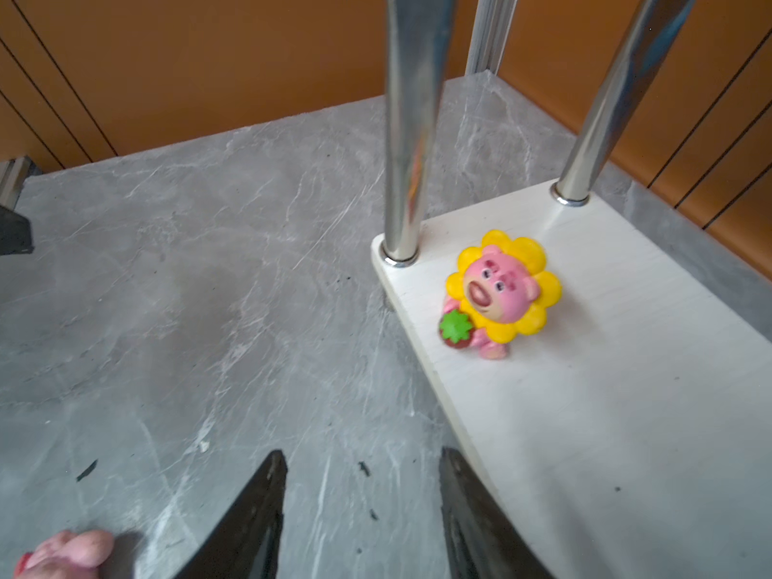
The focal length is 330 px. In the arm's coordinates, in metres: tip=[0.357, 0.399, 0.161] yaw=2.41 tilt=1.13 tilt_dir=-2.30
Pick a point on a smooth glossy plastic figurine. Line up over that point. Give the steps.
Smooth glossy plastic figurine: at (501, 288)
Going straight down, the gripper lands at: (363, 514)
Gap right in the picture ≈ 0.073 m
Gap up in the picture ≈ 0.082 m
Picture right, in the arm's axes = (cos(yaw), sin(yaw)) = (cos(2.41), sin(2.41)) = (-0.744, 0.668)
Picture up, in the arm's axes = (-sin(yaw), cos(yaw)) = (-0.668, -0.744)
Move = gap right × picture right + gap up × picture up = 0.073 × (-0.744, 0.668) + 0.082 × (-0.668, -0.744) = (-0.109, -0.012) m
New position = tip + move = (0.357, 0.399) + (-0.109, -0.012) = (0.248, 0.387) m
Length of the move = √((-0.109)² + (-0.012)²) = 0.110 m
Lined up before moving (within 0.02 m)? 0.110 ≥ 0.02, so no
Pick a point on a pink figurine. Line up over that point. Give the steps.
Pink figurine: at (70, 556)
Going straight down, the gripper lands at: (363, 514)
Gap right in the picture ≈ -0.165 m
Gap up in the picture ≈ -0.018 m
Picture right, in the arm's axes = (cos(yaw), sin(yaw)) = (cos(2.41), sin(2.41)) = (-0.744, 0.668)
Picture up, in the arm's axes = (-sin(yaw), cos(yaw)) = (-0.668, -0.744)
Move = gap right × picture right + gap up × picture up = -0.165 × (-0.744, 0.668) + (-0.018) × (-0.668, -0.744) = (0.135, -0.097) m
New position = tip + move = (0.357, 0.399) + (0.135, -0.097) = (0.492, 0.302) m
Length of the move = √(0.135² + (-0.097)²) = 0.166 m
Lined up before moving (within 0.02 m)? 0.166 ≥ 0.02, so no
